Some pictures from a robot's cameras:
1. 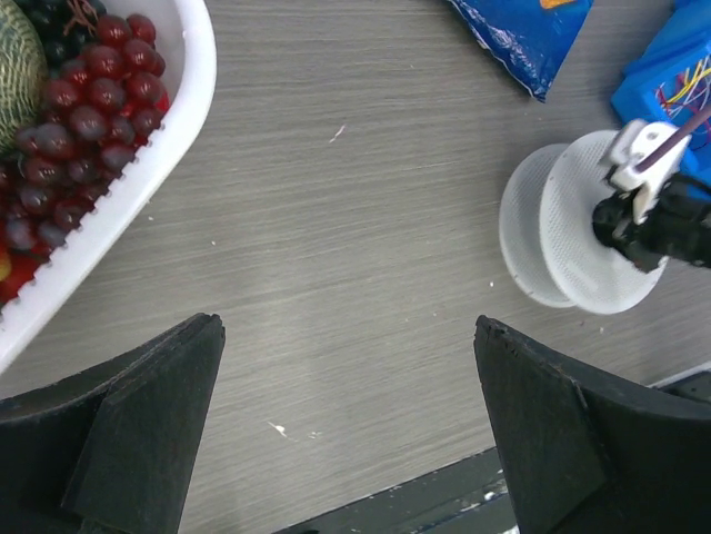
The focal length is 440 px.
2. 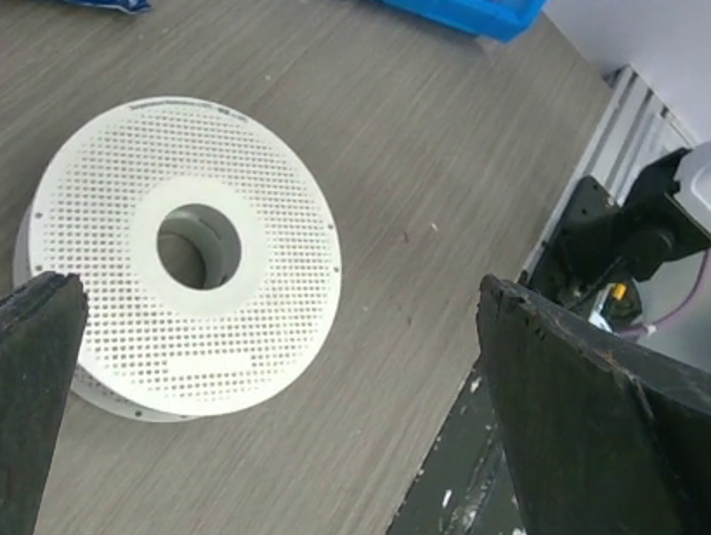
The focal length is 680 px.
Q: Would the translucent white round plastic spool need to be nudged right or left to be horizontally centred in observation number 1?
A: left
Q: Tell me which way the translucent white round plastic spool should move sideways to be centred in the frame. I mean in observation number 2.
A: right
